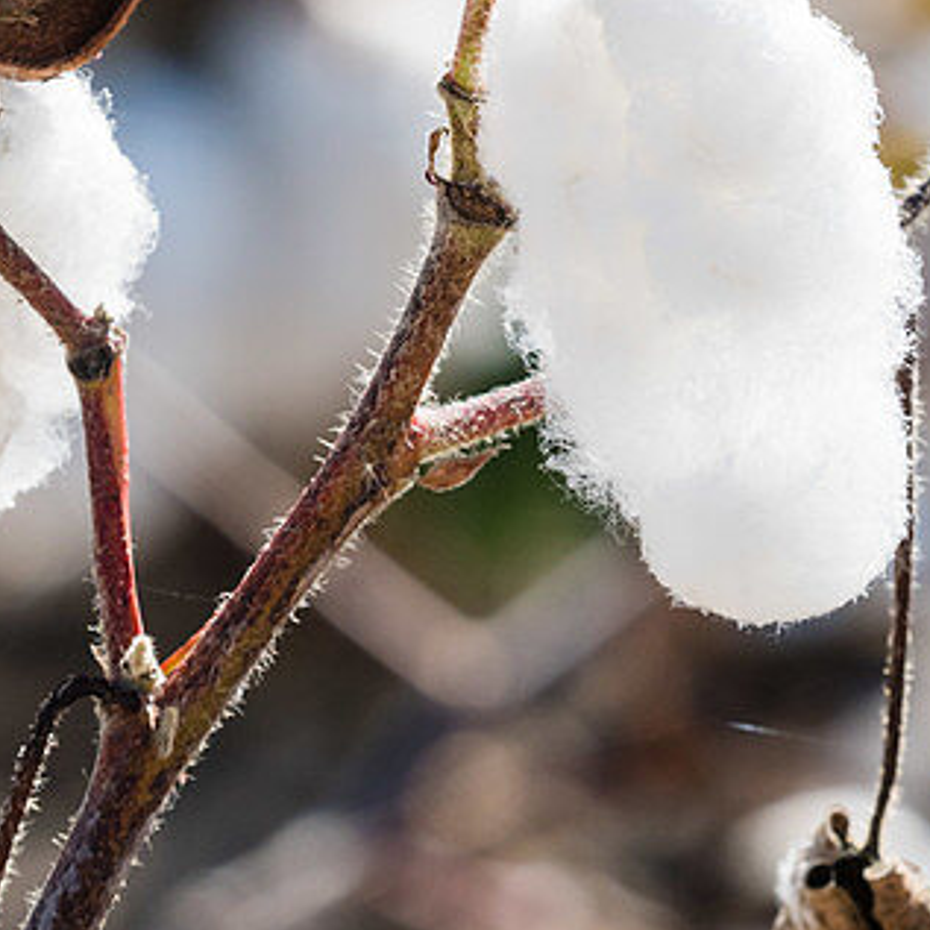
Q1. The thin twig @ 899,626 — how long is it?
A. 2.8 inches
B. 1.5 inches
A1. B

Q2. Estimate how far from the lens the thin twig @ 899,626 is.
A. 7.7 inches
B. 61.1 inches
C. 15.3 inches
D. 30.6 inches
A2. C

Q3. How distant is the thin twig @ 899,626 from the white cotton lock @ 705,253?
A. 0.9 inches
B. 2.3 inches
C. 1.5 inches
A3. B

